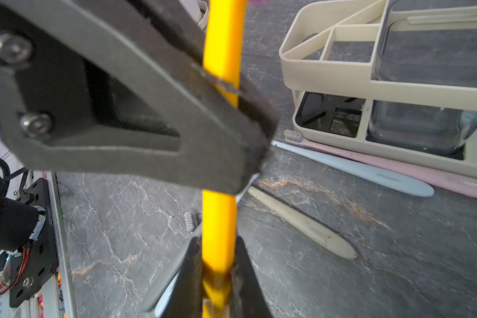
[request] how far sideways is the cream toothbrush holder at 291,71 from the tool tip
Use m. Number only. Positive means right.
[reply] 0.067
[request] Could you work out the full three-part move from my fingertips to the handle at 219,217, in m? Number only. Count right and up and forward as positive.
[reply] [0.002, 0.034, -0.013]
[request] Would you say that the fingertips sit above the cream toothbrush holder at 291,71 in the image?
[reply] no
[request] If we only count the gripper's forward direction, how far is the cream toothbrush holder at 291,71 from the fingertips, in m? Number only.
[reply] 0.131
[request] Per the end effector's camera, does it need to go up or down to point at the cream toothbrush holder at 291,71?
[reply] up
